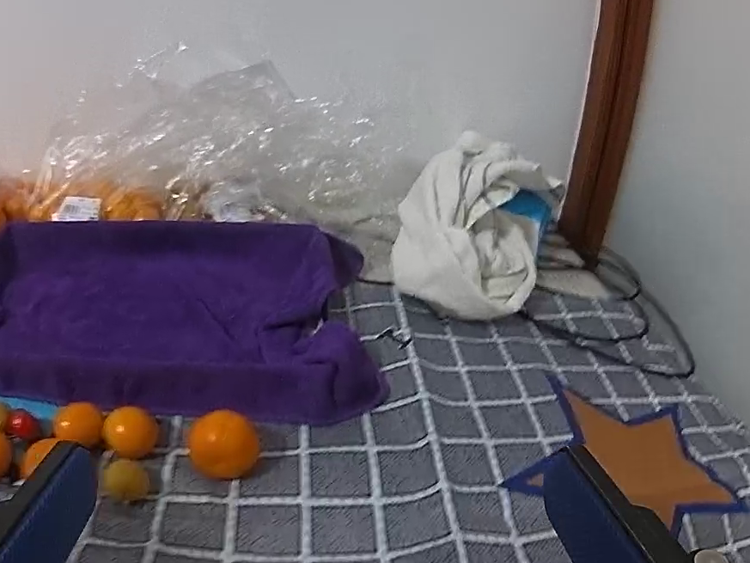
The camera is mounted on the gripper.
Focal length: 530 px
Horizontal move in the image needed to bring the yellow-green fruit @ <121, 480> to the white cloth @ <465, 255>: right.
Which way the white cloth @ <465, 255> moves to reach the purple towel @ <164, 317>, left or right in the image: left.
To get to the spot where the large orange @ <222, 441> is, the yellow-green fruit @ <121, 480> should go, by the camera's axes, 2 in to the right, 1 in up and 1 in forward.
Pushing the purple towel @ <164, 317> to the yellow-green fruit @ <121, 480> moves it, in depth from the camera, closer
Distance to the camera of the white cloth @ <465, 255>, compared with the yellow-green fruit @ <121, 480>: farther.
